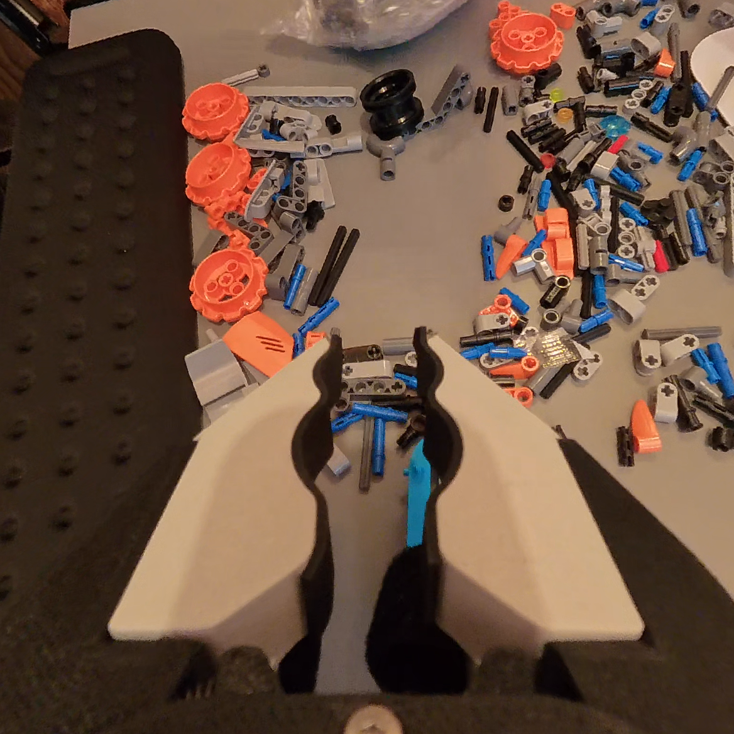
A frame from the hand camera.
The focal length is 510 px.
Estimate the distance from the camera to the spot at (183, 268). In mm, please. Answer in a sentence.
It's about 261 millimetres away.
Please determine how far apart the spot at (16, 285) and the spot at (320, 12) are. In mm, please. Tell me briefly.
Roughly 233 millimetres in a straight line.
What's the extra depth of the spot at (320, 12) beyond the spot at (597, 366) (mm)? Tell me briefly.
About 102 millimetres.
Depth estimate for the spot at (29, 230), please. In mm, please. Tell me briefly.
Depth: 270 millimetres.
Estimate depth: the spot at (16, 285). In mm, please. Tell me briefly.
255 millimetres from the camera.
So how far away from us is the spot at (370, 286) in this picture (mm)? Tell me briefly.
About 251 millimetres from the camera.
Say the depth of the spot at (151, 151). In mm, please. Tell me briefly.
Looks like 286 millimetres.
